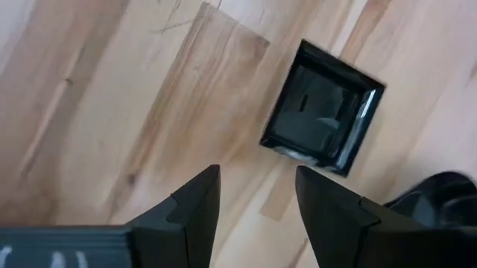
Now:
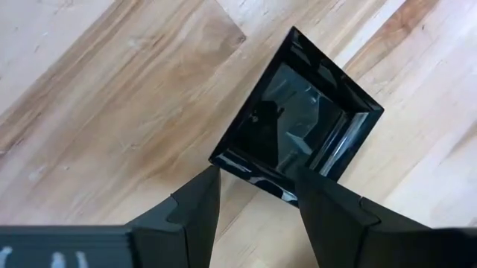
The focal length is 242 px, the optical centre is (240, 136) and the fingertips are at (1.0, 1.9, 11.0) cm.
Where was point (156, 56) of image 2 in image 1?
[213, 74]
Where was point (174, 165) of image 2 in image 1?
[245, 148]
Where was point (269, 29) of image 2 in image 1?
[283, 30]
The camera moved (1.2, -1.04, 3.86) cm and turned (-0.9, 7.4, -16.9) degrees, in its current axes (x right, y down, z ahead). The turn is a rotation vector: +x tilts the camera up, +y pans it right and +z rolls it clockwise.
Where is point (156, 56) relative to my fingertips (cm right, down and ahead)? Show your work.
Same point in image 1: (213, 74)
Lens distortion: small
With the camera's turn undone = (213, 74) rotated by (0.9, -7.4, 16.9) degrees = (201, 59)
Disparity in x = 201 - 156 = 45 px
Pixels from centre = 201 - 240 = -39 px
Depth = (focal length · move right - pixels from centre · move ahead) / disparity = (242 · 1.2 - (-39) · 3.86) / 45 = (290.4 - (-150.54)) / 45 = 440.94 / 45 = 9.8 cm
Right of the camera = (x - centre x) · depth / focal length = (156 - 240) · 9.8 / 242 = -3.4 cm
Down from the camera = (y - centre y) · depth / focal length = (56 - 136) · 9.8 / 242 = -3.2 cm
From the fingertips = (right, down, depth) - fingertips = (-3.4, -3.2, 9.8) - (1.0, 1.9, 11.0) = (-4.4, -5.1, -1.2) cm
Is that point where the fingertips would close? no
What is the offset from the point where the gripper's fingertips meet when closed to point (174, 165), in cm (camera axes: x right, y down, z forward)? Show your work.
Same point in image 1: (245, 148)
Lens distortion: small
With the camera's turn undone = (245, 148) rotated by (0.9, -7.4, 16.9) degrees = (211, 141)
Disparity in x = 211 - 174 = 37 px
Pixels from centre = 211 - 240 = -29 px
Depth = (focal length · move right - pixels from centre · move ahead) / disparity = (242 · 1.2 - (-29) · 3.86) / 37 = (290.4 - (-111.94)) / 37 = 402.34 / 37 = 10.9 cm
Right of the camera = (x - centre x) · depth / focal length = (174 - 240) · 10.9 / 242 = -3.0 cm
Down from the camera = (y - centre y) · depth / focal length = (165 - 136) · 10.9 / 242 = 1.3 cm
From the fingertips = (right, down, depth) - fingertips = (-3.0, 1.3, 10.9) - (1.0, 1.9, 11.0) = (-4.0, -0.6, -0.1) cm
Is that point where the fingertips would close? maybe
